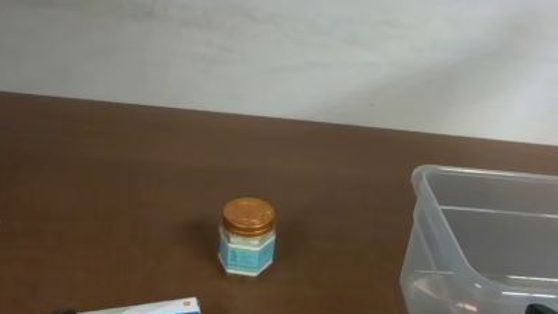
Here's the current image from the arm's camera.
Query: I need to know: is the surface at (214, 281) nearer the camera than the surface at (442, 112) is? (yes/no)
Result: yes
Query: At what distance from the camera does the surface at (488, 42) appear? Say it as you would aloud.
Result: fifty-nine centimetres
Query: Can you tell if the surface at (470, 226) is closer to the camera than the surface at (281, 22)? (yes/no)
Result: yes
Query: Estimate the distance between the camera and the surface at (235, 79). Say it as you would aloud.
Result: sixty-two centimetres
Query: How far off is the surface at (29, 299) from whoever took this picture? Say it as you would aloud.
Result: thirty-two centimetres
